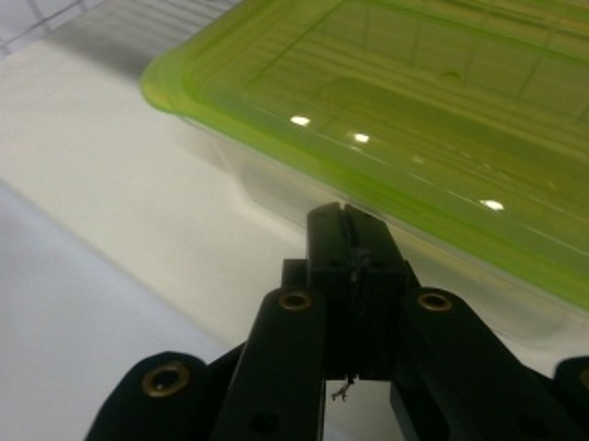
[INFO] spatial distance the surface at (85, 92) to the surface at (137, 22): 0.06 metres
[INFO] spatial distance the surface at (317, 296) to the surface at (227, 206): 0.09 metres
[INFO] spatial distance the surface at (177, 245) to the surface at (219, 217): 0.02 metres
